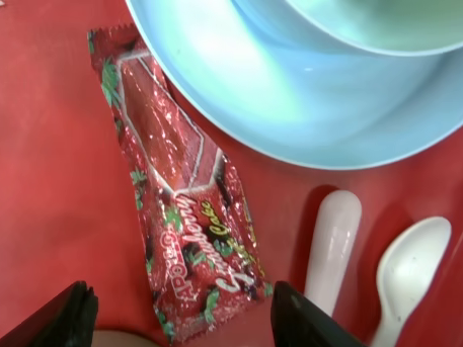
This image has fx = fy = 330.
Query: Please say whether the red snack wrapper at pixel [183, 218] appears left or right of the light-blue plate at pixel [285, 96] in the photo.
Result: Left
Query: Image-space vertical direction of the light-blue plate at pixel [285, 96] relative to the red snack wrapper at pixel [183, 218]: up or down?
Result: Up
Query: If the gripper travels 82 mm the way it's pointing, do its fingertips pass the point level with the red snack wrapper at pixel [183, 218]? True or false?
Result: True
